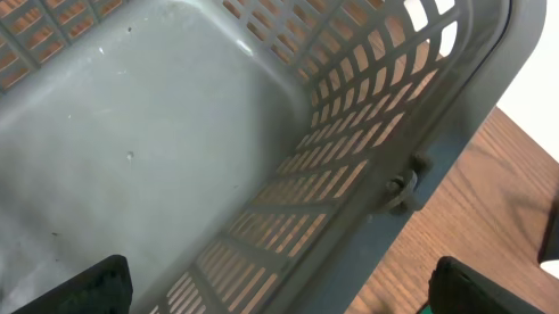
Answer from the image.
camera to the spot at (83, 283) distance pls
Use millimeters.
77
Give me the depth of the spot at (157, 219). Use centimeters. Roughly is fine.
35
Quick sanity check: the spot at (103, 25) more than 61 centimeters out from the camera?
nope
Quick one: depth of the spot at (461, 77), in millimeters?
160
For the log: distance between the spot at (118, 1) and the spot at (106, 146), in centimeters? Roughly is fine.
15
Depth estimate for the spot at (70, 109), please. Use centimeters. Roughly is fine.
35
